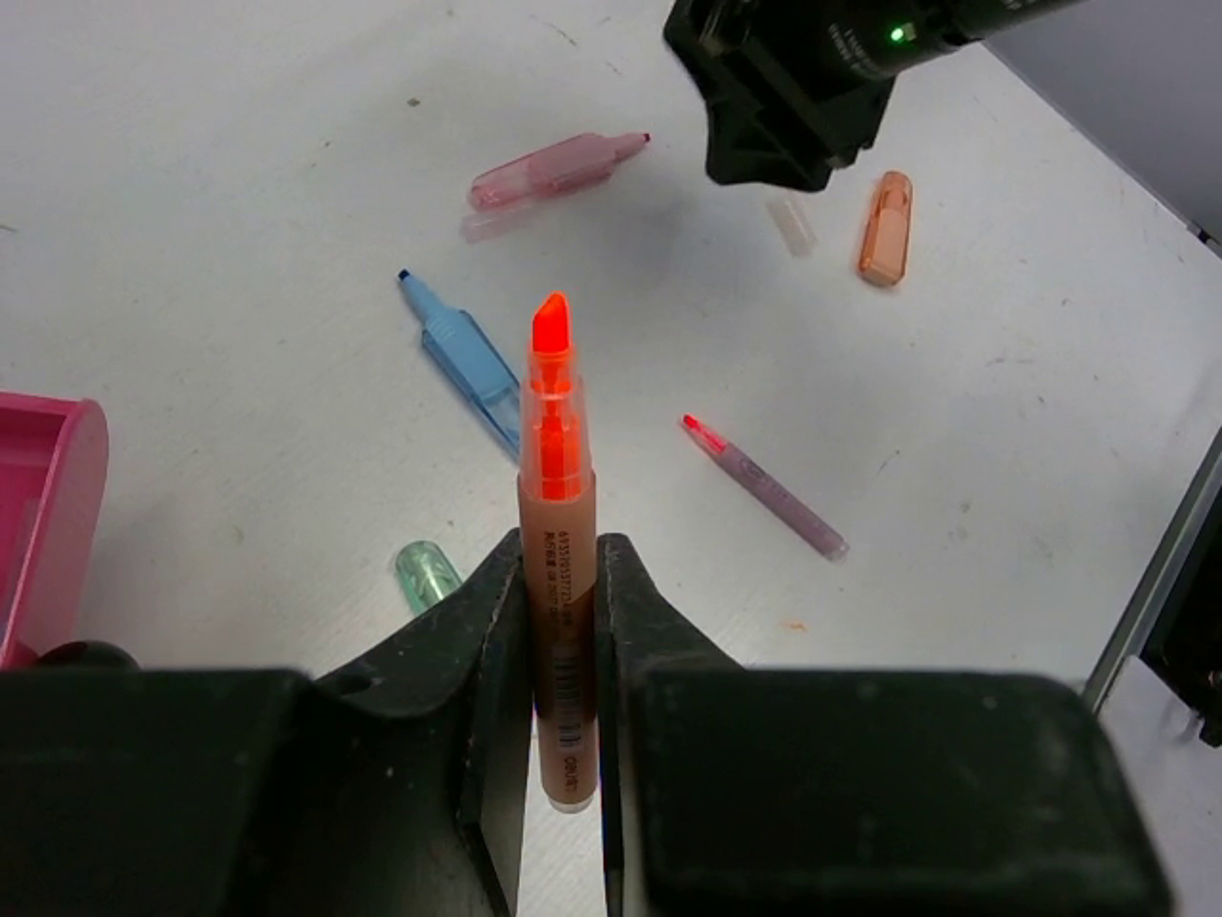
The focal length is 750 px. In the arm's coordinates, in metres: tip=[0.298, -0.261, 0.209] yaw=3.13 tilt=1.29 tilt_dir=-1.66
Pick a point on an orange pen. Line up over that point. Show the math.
Orange pen: pixel (558, 472)
Where the gripper would land: (472, 672)
Gap right in the image ~ -0.013 m, ignoring height (the point only appears right of the landing spot because of the viewpoint)
Gap up in the image ~ -0.005 m, ignoring height (the point only appears above the landing spot because of the viewpoint)
Image right, in the arm's axes = (cos(yaw), sin(yaw)) = (cos(3.13), sin(3.13)) = (-1.000, 0.012)
Image up, in the arm's axes = (-sin(yaw), cos(yaw)) = (-0.012, -1.000)
Move = gap right * image right + gap up * image up = -0.013 * (-1.000, 0.012) + (-0.005) * (-0.012, -1.000) = (0.013, 0.005) m
New position = tip + move = (0.298, -0.261) + (0.013, 0.005) = (0.311, -0.256) m
Distance to move = sqrt(0.013**2 + 0.005**2) = 0.014 m
Lined up before moving (within 0.02 m)? 0.014 < 0.02, so yes
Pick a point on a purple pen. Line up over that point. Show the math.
Purple pen: pixel (732, 459)
Where the gripper would land: (472, 672)
Gap right in the image ~ 0.122 m
Gap up in the image ~ 0.107 m
Image right, in the arm's axes = (cos(yaw), sin(yaw)) = (cos(3.13), sin(3.13)) = (-1.000, 0.012)
Image up, in the arm's axes = (-sin(yaw), cos(yaw)) = (-0.012, -1.000)
Move = gap right * image right + gap up * image up = 0.122 * (-1.000, 0.012) + 0.107 * (-0.012, -1.000) = (-0.123, -0.106) m
New position = tip + move = (0.298, -0.261) + (-0.123, -0.106) = (0.175, -0.367) m
Distance to move = sqrt((-0.123)**2 + (-0.106)**2) = 0.162 m
Lined up before moving (within 0.02 m)? 0.162 >= 0.02, so no
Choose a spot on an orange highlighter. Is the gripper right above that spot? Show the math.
Orange highlighter: pixel (884, 249)
Where the gripper would land: (472, 672)
Gap right in the image ~ 0.224 m
Gap up in the image ~ 0.250 m
Image right, in the arm's axes = (cos(yaw), sin(yaw)) = (cos(3.13), sin(3.13)) = (-1.000, 0.012)
Image up, in the arm's axes = (-sin(yaw), cos(yaw)) = (-0.012, -1.000)
Move = gap right * image right + gap up * image up = 0.224 * (-1.000, 0.012) + 0.250 * (-0.012, -1.000) = (-0.227, -0.247) m
New position = tip + move = (0.298, -0.261) + (-0.227, -0.247) = (0.071, -0.508) m
Distance to move = sqrt((-0.227)**2 + (-0.247)**2) = 0.335 m
Lined up (within 0.02 m)? 0.335 >= 0.02, so no
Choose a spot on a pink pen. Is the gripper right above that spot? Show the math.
Pink pen: pixel (583, 161)
Where the gripper would land: (472, 672)
Gap right in the image ~ 0.040 m
Gap up in the image ~ 0.272 m
Image right, in the arm's axes = (cos(yaw), sin(yaw)) = (cos(3.13), sin(3.13)) = (-1.000, 0.012)
Image up, in the arm's axes = (-sin(yaw), cos(yaw)) = (-0.012, -1.000)
Move = gap right * image right + gap up * image up = 0.040 * (-1.000, 0.012) + 0.272 * (-0.012, -1.000) = (-0.043, -0.272) m
New position = tip + move = (0.298, -0.261) + (-0.043, -0.272) = (0.255, -0.533) m
Distance to move = sqrt((-0.043)**2 + (-0.272)**2) = 0.275 m
Lined up (within 0.02 m)? 0.275 >= 0.02, so no
